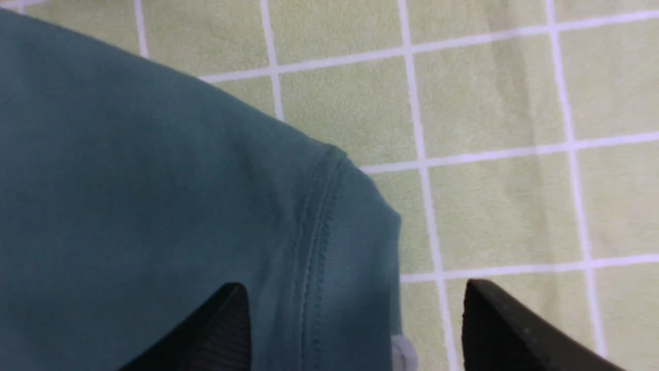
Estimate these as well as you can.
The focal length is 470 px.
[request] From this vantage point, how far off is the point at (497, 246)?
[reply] approx. 6.1in
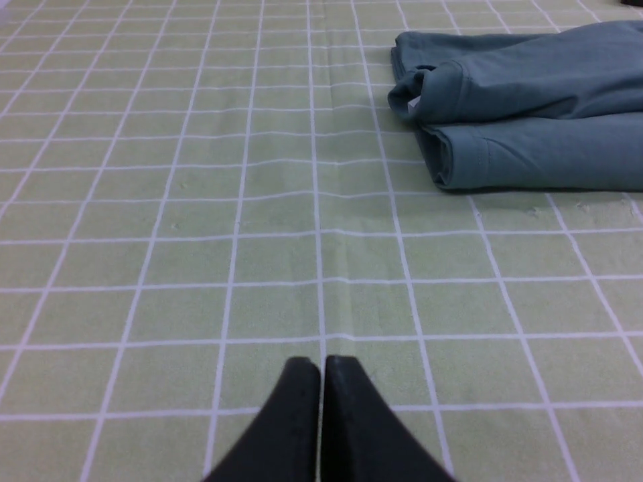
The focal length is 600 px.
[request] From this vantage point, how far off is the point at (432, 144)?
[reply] approx. 15.9in
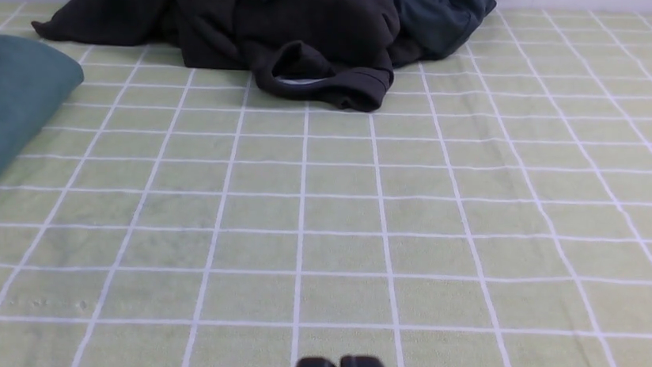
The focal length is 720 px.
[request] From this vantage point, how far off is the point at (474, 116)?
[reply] approx. 20.5in
